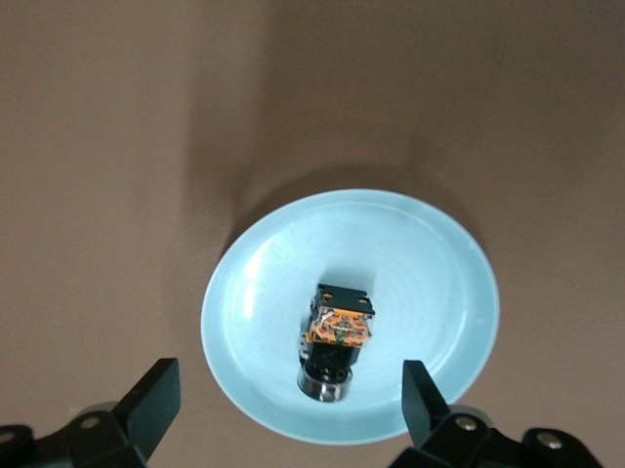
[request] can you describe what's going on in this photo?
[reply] a light blue plate sits on a plain brownish surface with a small black and orange electrical part, which looks like a switch, resting on it. two black gripper fingers reach in from the bottom corners. a soft shadow falls on the surface behind the plate.
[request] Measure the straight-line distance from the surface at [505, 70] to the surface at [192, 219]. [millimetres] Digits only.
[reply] 192
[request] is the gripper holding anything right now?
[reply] no, nothing between the fingers
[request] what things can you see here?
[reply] a light blue plate, a small black and orange switch-like part with a metal ring, and two black gripper fingers.
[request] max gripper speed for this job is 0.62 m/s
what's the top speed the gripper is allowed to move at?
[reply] the gripper can go up to 0.62 m/s.
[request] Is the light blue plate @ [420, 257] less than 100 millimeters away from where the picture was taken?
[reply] No
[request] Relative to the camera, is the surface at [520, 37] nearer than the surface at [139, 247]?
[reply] Yes
